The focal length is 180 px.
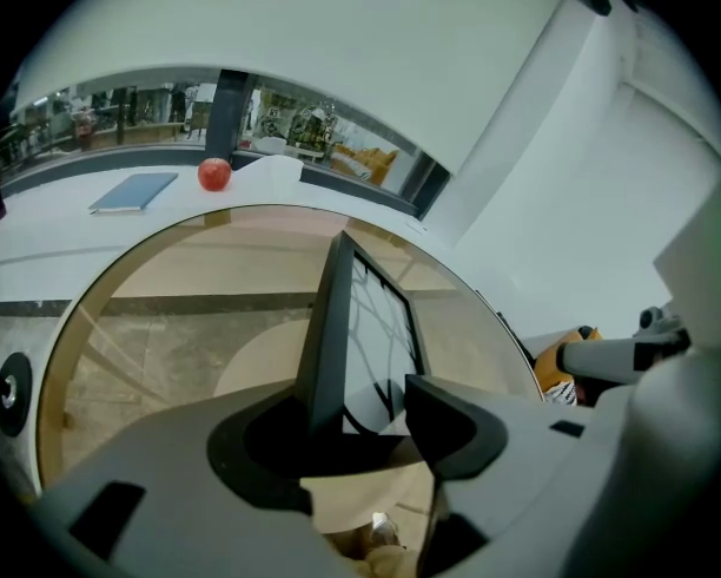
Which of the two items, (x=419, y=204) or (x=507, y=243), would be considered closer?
(x=419, y=204)

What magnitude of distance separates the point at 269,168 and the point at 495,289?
1.81 meters

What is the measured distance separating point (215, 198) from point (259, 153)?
33.1 centimetres

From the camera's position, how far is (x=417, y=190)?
877 mm

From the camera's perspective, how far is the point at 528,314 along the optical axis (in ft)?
3.88

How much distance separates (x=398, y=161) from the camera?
0.96m

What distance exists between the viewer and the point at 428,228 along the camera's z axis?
0.86 m

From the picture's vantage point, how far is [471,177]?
2.111 feet

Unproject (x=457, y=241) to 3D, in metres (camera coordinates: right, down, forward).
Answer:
(0.443, -0.220, 0.743)

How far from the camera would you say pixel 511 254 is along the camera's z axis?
116.7cm

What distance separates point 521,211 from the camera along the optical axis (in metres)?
0.75

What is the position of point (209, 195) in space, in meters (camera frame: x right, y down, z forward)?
(-0.342, -0.215, 0.307)

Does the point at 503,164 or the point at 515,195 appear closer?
the point at 503,164

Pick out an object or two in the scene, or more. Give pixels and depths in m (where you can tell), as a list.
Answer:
- red apple (215,175): 0.293 m
- blue book (134,191)

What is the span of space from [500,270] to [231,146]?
6.221ft

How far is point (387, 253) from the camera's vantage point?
379mm

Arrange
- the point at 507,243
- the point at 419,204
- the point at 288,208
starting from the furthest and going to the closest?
the point at 507,243 > the point at 419,204 > the point at 288,208

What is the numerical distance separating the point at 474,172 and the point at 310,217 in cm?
78.1
